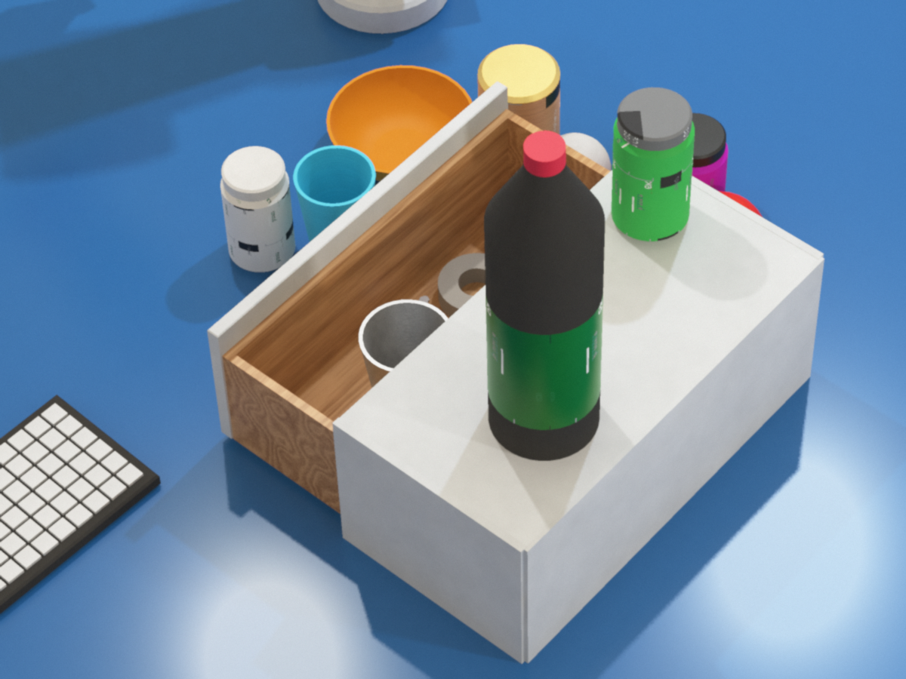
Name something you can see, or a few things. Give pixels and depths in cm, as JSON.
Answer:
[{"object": "bowl", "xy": [393, 112], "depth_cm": 265.7}]

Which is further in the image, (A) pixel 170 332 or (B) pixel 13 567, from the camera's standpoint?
(A) pixel 170 332

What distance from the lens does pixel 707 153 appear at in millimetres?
2497

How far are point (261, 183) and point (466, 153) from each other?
0.179 m

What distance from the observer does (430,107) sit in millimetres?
2652

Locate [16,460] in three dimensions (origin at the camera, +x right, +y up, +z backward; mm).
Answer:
(-368, -102, -2401)

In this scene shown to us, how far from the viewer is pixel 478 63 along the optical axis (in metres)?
2.709

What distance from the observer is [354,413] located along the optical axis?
7.378 ft

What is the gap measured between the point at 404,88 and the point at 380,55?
0.078 m

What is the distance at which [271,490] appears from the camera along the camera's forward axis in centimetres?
239.7

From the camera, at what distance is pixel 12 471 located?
239.4 centimetres

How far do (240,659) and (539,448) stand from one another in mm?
307

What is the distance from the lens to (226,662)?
2289 mm

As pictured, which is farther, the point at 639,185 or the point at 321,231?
the point at 321,231

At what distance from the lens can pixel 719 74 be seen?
2.693 m

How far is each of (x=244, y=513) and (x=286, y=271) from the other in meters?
0.206

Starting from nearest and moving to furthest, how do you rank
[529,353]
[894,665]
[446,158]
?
1. [529,353]
2. [894,665]
3. [446,158]

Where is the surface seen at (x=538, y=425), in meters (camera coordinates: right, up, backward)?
(0.066, -0.066, -2.181)
